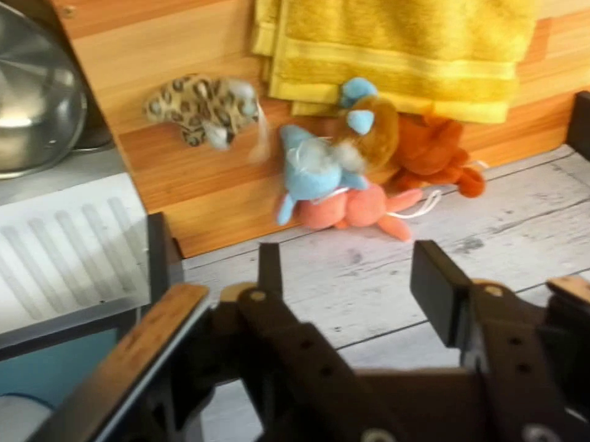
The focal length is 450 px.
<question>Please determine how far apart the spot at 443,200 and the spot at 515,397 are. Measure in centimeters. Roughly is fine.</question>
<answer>29 centimeters.</answer>
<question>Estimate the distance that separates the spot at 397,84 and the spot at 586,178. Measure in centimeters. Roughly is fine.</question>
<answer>17 centimeters.</answer>
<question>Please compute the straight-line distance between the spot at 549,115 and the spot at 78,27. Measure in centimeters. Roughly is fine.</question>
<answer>33 centimeters.</answer>
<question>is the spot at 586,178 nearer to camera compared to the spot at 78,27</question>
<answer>No.</answer>
